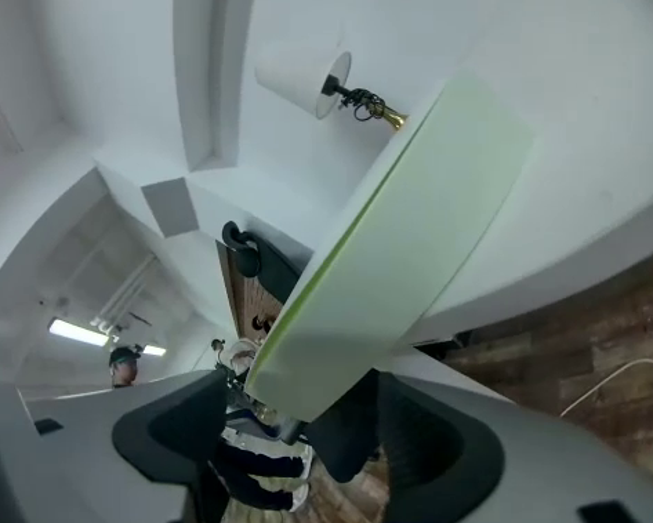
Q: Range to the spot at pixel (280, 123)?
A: approx. 64.3 centimeters
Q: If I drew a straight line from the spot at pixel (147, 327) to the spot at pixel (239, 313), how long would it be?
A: approx. 204.9 centimeters
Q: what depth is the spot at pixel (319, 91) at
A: approx. 34.3 centimeters
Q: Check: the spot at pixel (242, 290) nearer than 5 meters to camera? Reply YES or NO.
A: YES
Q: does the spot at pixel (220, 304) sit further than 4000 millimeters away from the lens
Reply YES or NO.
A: NO
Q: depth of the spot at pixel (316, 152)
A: approx. 68.9 centimeters
